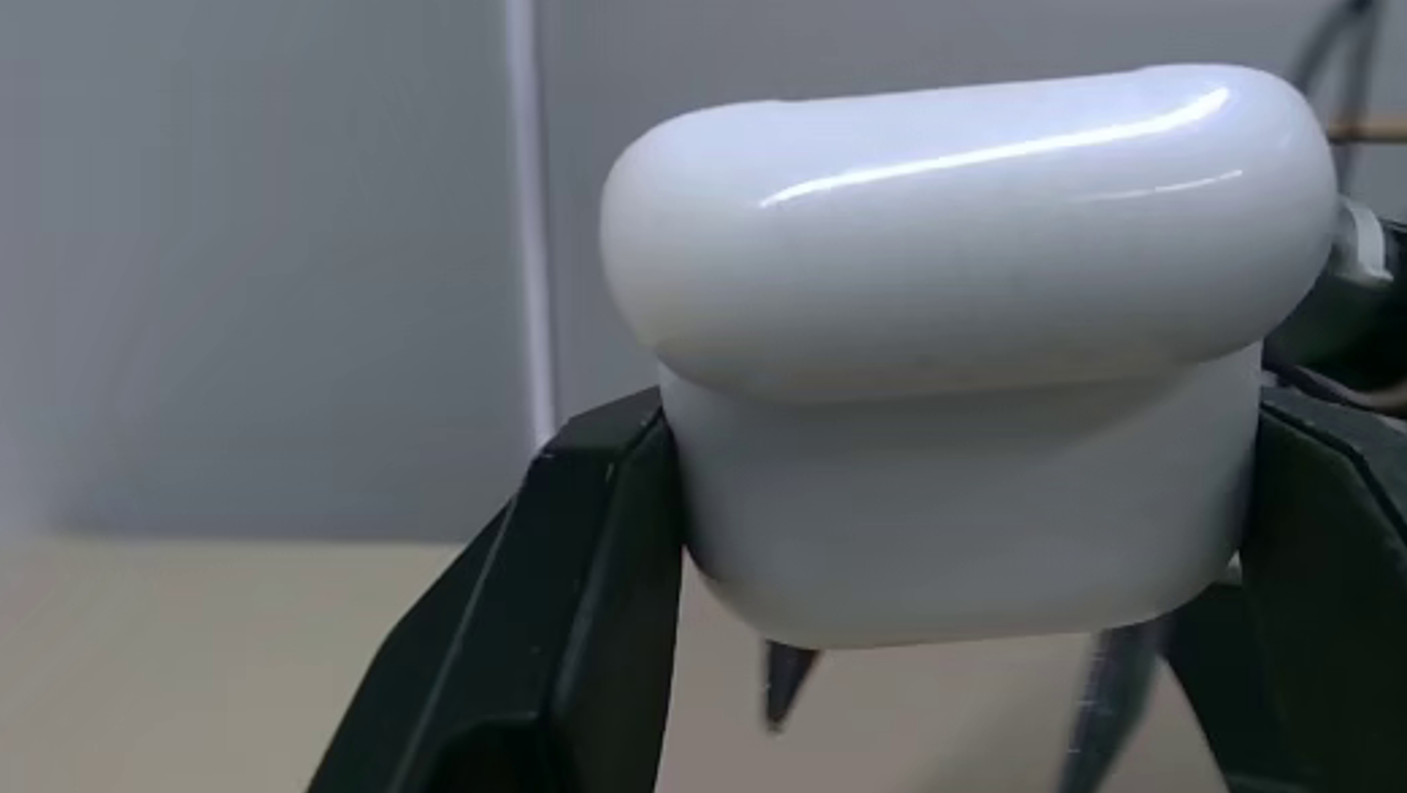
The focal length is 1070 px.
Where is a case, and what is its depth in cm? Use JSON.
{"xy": [967, 350], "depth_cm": 7.4}
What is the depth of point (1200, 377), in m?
0.082
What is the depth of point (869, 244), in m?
0.071
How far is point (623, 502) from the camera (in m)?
0.079
